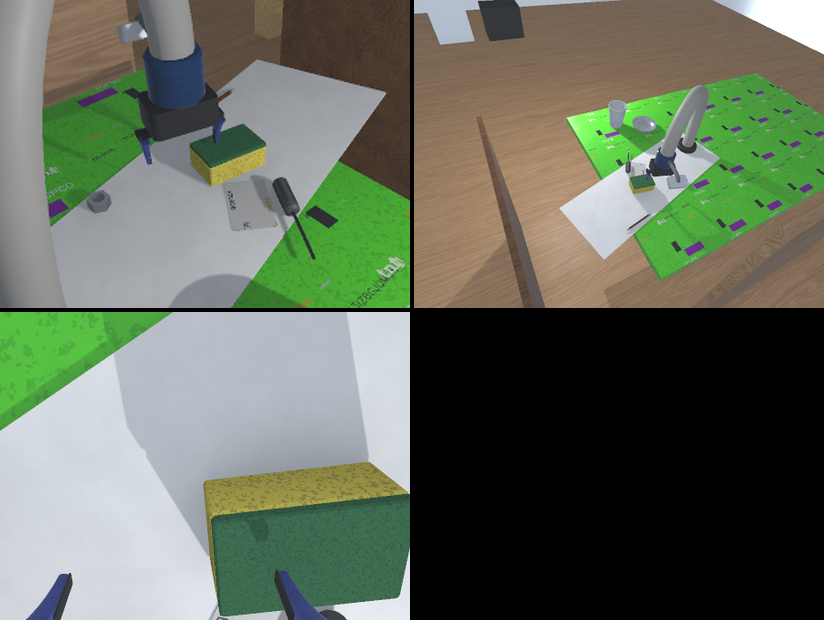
Comparing the sponge near (308, 536) with point (22, 545), the object at greater depth is point (22, 545).
Point (260, 475) appears at a camera distance of 176 mm.
Going straight from point (42, 454) to point (384, 553) covers 166 mm.
The distance between the lens and point (42, 454) is 161 mm.
The direct distance between the sponge near (308, 536) and point (399, 400) works out to 80 mm.
Measured from the camera, point (384, 553) is 161 mm away.
